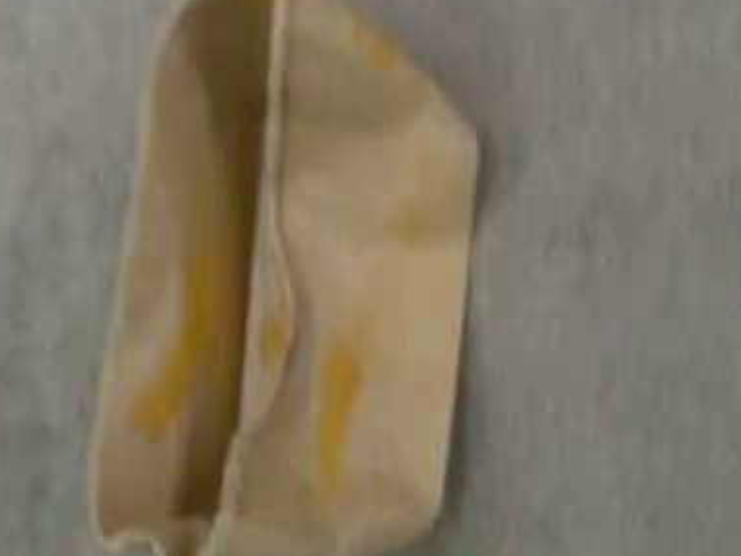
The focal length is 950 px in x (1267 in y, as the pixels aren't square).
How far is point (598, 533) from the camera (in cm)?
31.3
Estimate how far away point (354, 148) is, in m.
0.338
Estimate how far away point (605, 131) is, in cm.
32.0
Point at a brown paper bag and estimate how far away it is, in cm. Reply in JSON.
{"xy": [281, 376], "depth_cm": 34.6}
